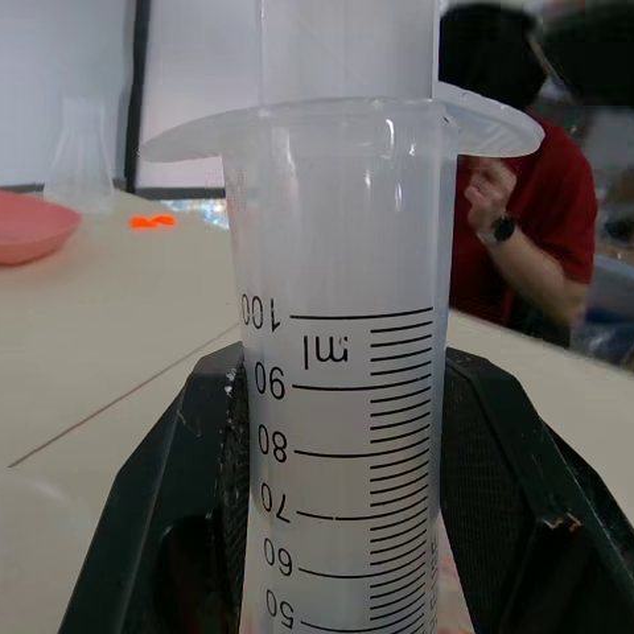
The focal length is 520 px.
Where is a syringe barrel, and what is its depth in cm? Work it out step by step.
Pixel: (341, 395)
Edges: (245, 366), (444, 366)
Apparent size = 444 - 245 = 199 px
Actual size ≈ 3.1 cm
Distance from the camera = focal length · actual size / apparent size = 520 · 3.1 / 199 = 8.1 cm
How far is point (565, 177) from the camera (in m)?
0.872
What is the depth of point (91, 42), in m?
0.834
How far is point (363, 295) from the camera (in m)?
0.074
